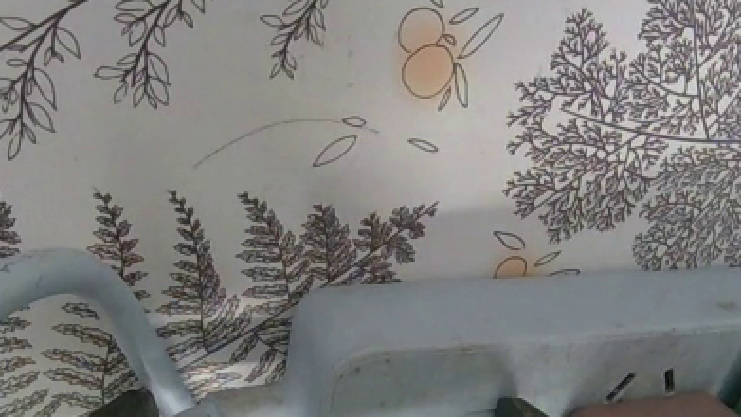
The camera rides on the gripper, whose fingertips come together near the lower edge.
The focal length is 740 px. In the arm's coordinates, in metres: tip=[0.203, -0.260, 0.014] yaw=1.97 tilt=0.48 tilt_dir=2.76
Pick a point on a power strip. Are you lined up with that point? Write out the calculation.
Power strip: pixel (397, 368)
Where the gripper would land: (323, 407)
Error right in the image ≈ 0.010 m
Error up in the image ≈ 0.016 m
Image right, in the arm's axes = (cos(yaw), sin(yaw)) = (cos(1.97), sin(1.97)) = (-0.389, 0.921)
Image up, in the arm's axes = (-sin(yaw), cos(yaw)) = (-0.921, -0.389)
Move = error right × image right + error up × image up = 0.010 × (-0.389, 0.921) + 0.016 × (-0.921, -0.389) = (-0.019, 0.003) m
New position = tip + move = (0.203, -0.260) + (-0.019, 0.003) = (0.184, -0.257) m
Length of the move = √((-0.019)² + 0.003²) = 0.019 m
Lined up (within 0.02 m)? 0.019 < 0.02, so yes
